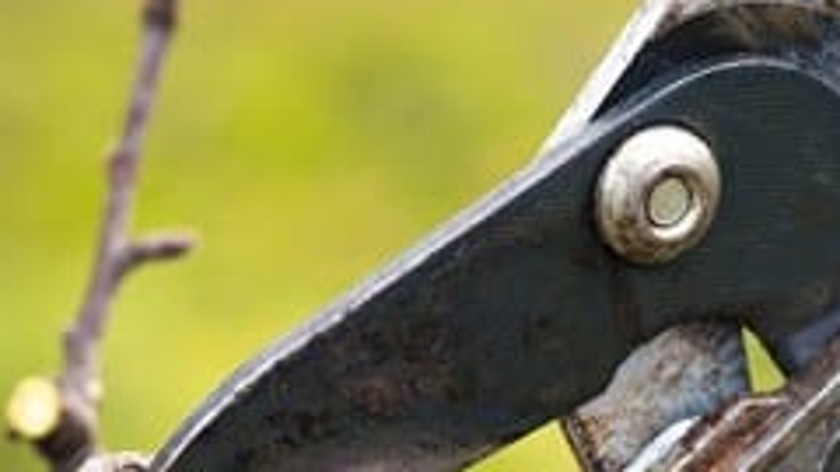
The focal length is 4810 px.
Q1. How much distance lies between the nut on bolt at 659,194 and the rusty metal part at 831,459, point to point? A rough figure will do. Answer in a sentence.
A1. It comes to 5 centimetres.

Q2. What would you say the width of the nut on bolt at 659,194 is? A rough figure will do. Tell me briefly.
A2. 2 centimetres

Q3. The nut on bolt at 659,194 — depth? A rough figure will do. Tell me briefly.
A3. 64 centimetres from the camera.

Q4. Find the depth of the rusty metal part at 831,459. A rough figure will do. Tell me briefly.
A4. Maybe 67 centimetres.

